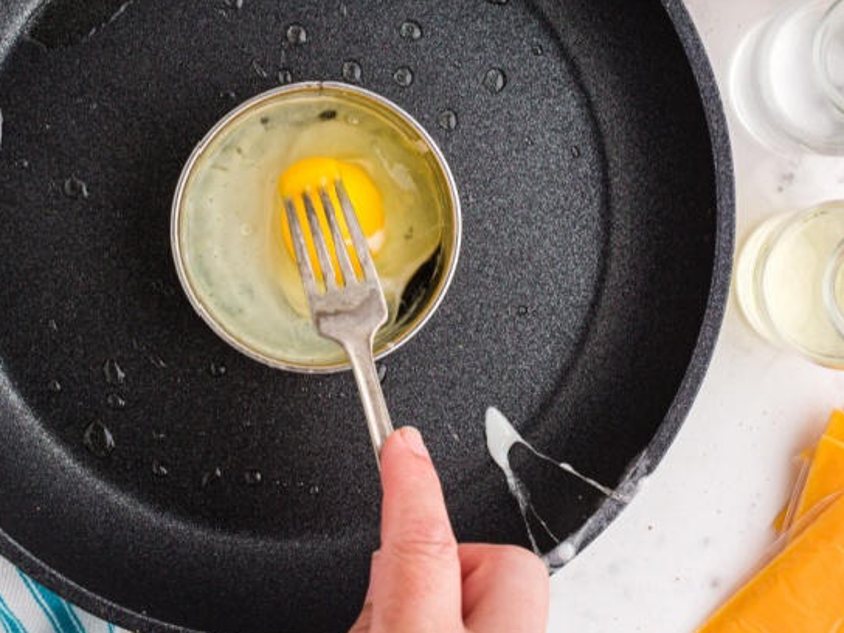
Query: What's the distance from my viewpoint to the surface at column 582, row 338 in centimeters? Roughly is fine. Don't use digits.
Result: Fifty-one centimetres.
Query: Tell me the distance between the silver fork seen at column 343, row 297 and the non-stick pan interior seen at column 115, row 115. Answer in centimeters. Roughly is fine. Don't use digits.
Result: Ten centimetres.
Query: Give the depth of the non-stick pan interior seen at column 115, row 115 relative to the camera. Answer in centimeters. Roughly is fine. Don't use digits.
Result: Fifty centimetres.
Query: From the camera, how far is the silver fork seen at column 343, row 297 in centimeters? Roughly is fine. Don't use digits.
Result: Forty-six centimetres.
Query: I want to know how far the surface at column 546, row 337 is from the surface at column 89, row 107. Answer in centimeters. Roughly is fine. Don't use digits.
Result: Seventeen centimetres.
